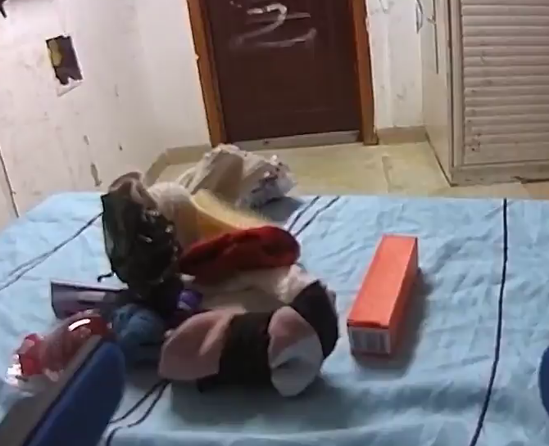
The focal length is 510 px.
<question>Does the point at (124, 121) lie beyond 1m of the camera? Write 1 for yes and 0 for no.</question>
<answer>1</answer>
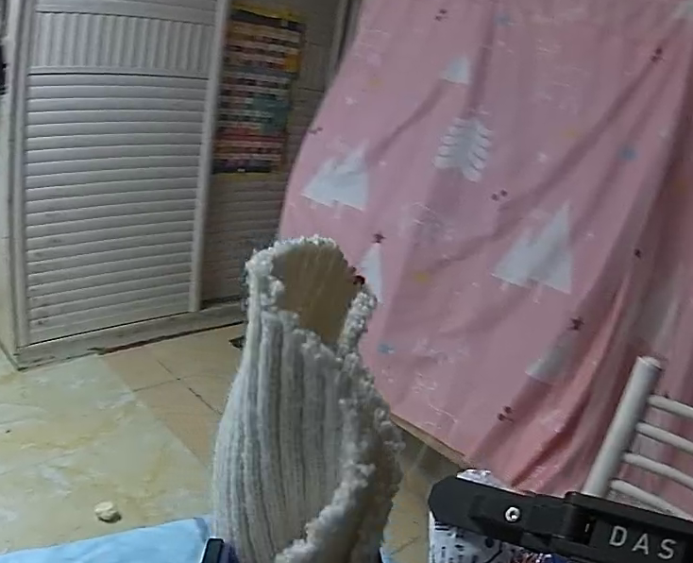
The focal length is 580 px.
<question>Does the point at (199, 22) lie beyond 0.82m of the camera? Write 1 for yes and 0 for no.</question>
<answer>1</answer>
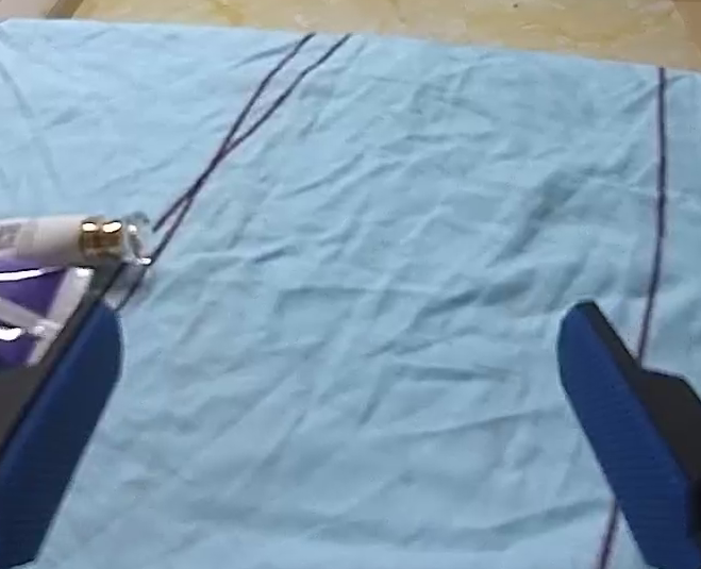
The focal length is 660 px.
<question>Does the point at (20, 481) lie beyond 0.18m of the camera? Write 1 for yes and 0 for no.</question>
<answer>0</answer>
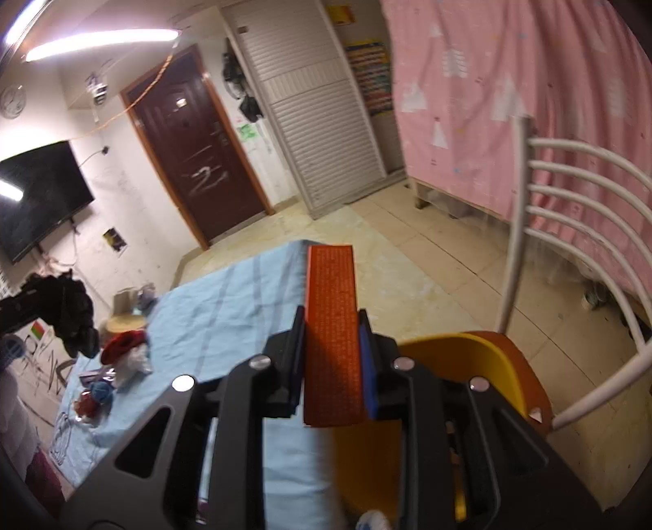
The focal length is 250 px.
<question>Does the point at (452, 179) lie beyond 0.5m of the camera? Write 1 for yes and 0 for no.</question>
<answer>1</answer>
